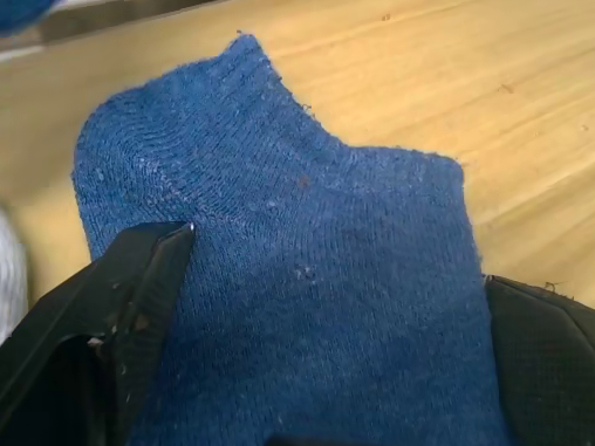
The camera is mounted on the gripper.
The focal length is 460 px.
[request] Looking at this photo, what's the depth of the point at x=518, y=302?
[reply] 8.5 cm.
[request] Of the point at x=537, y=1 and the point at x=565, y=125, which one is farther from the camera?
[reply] That would be the point at x=537, y=1.
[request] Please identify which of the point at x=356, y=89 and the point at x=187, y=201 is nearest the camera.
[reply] The nearer one is the point at x=187, y=201.
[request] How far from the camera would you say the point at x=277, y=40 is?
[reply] 17.4 cm.
